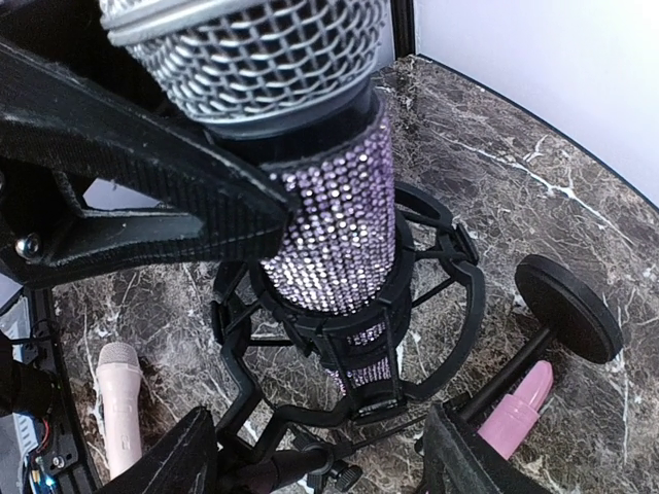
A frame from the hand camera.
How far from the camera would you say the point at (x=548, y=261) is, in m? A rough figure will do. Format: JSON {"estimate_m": 0.21}
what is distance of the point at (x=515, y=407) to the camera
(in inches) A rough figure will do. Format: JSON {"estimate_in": 8}
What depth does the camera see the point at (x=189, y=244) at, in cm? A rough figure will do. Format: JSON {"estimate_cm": 7}
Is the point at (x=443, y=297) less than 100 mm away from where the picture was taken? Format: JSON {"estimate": false}
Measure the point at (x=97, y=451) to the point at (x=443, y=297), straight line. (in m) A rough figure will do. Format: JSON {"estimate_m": 0.40}
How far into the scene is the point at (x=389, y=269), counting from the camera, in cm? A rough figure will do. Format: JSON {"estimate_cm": 10}
